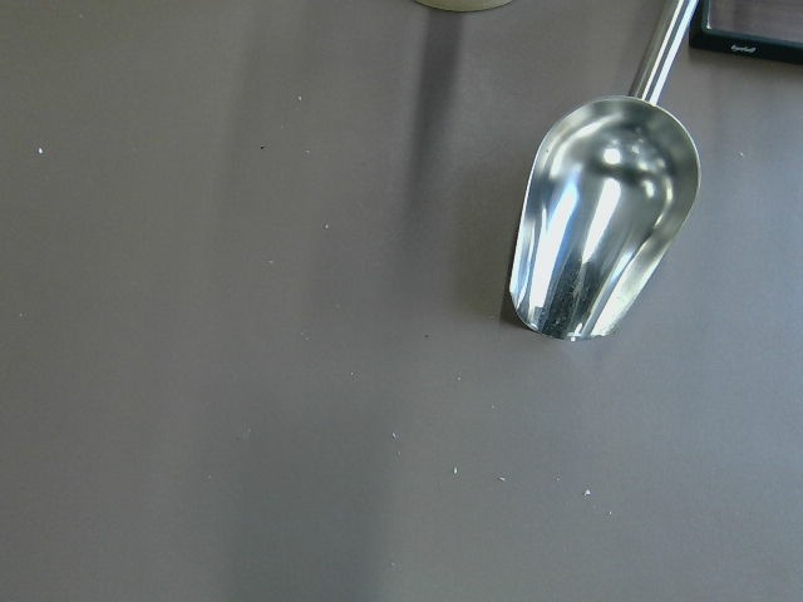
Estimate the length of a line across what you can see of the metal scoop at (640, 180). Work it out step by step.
Physical span ~ 9.5 cm
Endpoints: (553, 128), (690, 211)
Apparent span = sqrt((690 - 553)**2 + (211 - 128)**2) = 160 px
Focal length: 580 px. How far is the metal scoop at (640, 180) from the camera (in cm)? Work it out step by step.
Depth = focal length * physical span / apparent span = 580 * 9.5 / 160 = 34.4 cm
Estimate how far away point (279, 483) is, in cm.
35.4
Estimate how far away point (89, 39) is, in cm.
40.4
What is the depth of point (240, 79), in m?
0.399
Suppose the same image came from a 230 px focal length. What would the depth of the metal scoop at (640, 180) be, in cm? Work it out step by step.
Depth = focal length * physical span / apparent span = 230 * 9.5 / 160 = 13.7 cm
